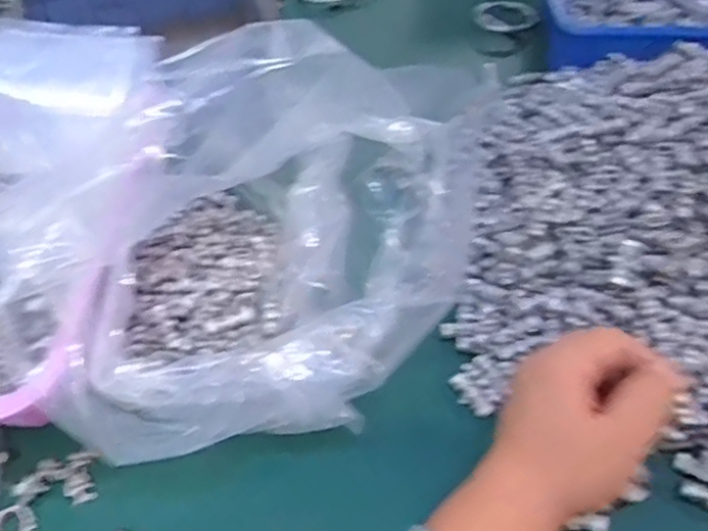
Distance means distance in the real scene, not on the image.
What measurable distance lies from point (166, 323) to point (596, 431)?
25.4 centimetres

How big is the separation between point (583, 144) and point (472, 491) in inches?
10.91

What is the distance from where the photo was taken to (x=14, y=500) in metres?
0.387

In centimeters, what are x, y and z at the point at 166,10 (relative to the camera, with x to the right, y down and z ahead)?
(-19.0, -25.7, 65.3)

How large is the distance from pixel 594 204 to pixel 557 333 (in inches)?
3.62

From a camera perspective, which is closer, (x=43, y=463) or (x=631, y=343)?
(x=631, y=343)

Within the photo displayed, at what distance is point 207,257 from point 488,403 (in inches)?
8.13

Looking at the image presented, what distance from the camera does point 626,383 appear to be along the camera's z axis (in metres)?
0.343

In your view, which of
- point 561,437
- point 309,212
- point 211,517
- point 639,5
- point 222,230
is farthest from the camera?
point 639,5

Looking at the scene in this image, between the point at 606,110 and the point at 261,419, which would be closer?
the point at 261,419

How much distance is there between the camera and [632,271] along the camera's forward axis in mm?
432

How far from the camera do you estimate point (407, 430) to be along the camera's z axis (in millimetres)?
427

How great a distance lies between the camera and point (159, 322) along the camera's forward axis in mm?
425

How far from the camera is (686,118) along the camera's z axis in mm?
489

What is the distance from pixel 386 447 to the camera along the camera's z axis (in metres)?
0.421

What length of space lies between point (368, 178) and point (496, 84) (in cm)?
20.9

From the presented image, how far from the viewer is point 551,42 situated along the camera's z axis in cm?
63.2

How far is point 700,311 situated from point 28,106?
49.7cm

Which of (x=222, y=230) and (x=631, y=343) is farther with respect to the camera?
(x=222, y=230)

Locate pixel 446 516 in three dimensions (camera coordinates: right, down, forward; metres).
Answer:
(0.043, 0.120, 0.336)

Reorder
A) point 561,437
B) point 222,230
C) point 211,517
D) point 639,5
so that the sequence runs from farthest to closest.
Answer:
point 639,5, point 222,230, point 211,517, point 561,437

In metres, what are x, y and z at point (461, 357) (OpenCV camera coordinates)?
(0.069, 0.061, 0.461)

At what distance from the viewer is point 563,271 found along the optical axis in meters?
0.453
